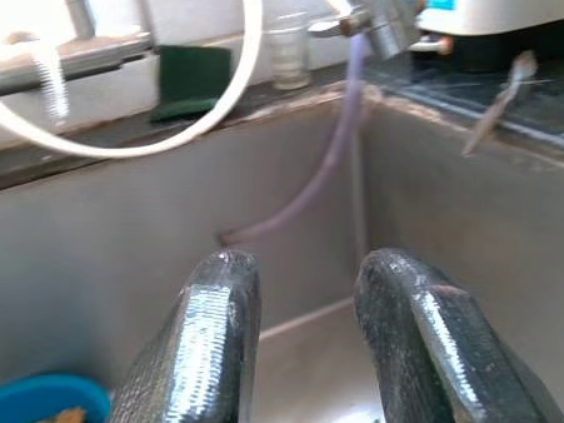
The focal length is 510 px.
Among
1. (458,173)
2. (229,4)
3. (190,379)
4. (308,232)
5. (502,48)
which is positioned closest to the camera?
(190,379)

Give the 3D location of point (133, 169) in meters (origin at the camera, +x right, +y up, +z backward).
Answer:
(-0.116, 0.032, -0.387)

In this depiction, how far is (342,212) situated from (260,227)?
0.08m

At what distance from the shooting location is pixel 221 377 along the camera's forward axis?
60 mm

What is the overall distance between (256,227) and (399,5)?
0.23m

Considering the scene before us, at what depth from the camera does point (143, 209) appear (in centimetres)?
40.2

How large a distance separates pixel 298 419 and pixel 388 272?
35.8cm

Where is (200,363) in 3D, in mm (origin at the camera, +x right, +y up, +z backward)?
(-10, -19, -61)

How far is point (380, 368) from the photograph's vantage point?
9.1cm

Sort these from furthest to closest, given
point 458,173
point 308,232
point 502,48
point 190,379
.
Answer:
point 308,232 → point 502,48 → point 458,173 → point 190,379

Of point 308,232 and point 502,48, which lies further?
point 308,232

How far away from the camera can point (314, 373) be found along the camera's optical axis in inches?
17.62

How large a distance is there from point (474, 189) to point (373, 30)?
0.12 metres

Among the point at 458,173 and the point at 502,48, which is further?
the point at 502,48

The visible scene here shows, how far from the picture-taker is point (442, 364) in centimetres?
6.3

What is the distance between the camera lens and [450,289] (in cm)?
7.6

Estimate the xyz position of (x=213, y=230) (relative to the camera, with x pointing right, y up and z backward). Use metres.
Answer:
(-0.061, -0.017, -0.433)

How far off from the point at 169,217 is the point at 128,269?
57mm

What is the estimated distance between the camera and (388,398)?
8.7cm

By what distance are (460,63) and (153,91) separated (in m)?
0.25

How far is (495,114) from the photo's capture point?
30.1cm

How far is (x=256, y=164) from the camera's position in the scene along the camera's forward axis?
42.7cm

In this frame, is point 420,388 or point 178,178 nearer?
point 420,388
